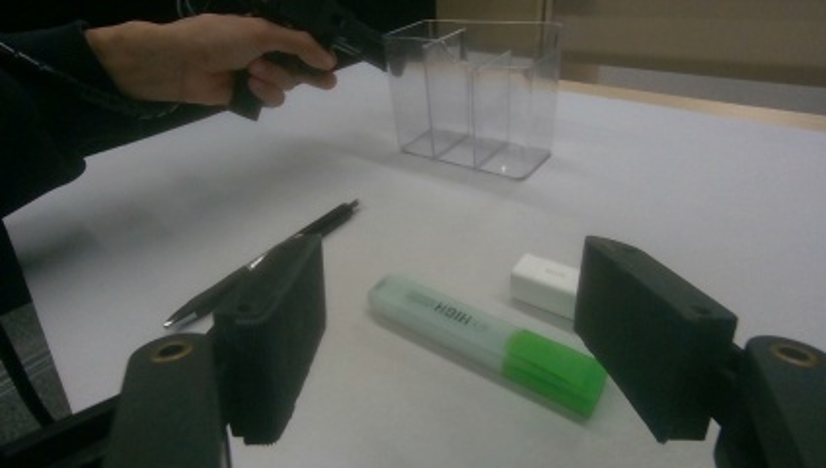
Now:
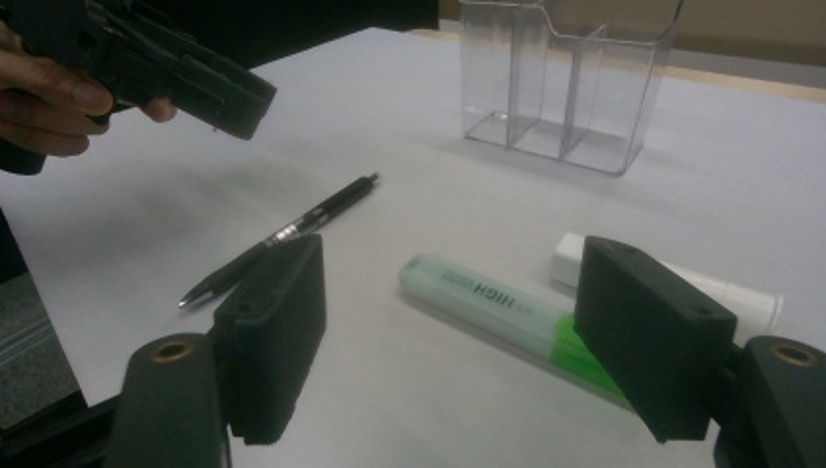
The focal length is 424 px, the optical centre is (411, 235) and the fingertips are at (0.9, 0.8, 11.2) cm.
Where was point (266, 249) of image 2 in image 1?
[247, 273]
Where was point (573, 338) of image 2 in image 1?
[526, 352]
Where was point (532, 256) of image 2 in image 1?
[483, 273]
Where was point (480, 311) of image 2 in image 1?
[440, 328]
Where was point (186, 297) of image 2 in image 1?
[171, 318]
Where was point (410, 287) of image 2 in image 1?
[378, 307]
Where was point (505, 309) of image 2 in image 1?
[462, 326]
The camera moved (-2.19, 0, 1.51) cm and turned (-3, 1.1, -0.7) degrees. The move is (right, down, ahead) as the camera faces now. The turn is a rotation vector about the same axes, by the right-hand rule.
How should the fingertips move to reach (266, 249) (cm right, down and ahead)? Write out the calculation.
In image 1: (247, 273)
Lens distortion: small
Without the rotation = (247, 273) rotated by (3, -1.1, 0.7) degrees = (238, 249)
Parallax in x = 238 − 266 = -28 px
Pixels from centre = 238 − 411 = -173 px
Depth = (focal length × move right − pixels from centre × move ahead) ÷ parallax = (424 × (-2.19) − (-173) × 1.51) ÷ (-28) = (-928.56 − (-261.23)) ÷ (-28) = -667.33 ÷ (-28) = 23.8 cm
Right of the camera = (x − centre x) × depth ÷ focal length = (266 − 411) × 23.8 ÷ 424 = -8.1 cm
Down from the camera = (y − centre y) × depth ÷ focal length = (249 − 235) × 23.8 ÷ 424 = 0.8 cm
Offset = (right, down, depth) − fingertips = (-8.1, 0.8, 23.8) − (0.9, 0.8, 11.2) = (-9.0, 0.0, 12.6) cm
Between the fingers? no
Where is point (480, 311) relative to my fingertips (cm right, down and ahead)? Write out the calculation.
In image 1: (440, 328)
Lens distortion: small
Without the rotation = (440, 328) rotated by (3, -1.1, 0.7) degrees = (431, 305)
Parallax in x = 431 − 480 = -49 px
Pixels from centre = 431 − 411 = 20 px
Depth = (focal length × move right − pixels from centre × move ahead) ÷ parallax = (424 × (-2.19) − 20 × 1.51) ÷ (-49) = (-928.56 − 30.2) ÷ (-49) = -958.76 ÷ (-49) = 19.6 cm
Right of the camera = (x − centre x) × depth ÷ focal length = (480 − 411) × 19.6 ÷ 424 = 3.2 cm
Down from the camera = (y − centre y) × depth ÷ focal length = (311 − 235) × 19.6 ÷ 424 = 3.5 cm
Offset = (right, down, depth) − fingertips = (3.2, 3.5, 19.6) − (0.9, 0.8, 11.2) = (2.3, 2.7, 8.4) cm
Between the fingers? no
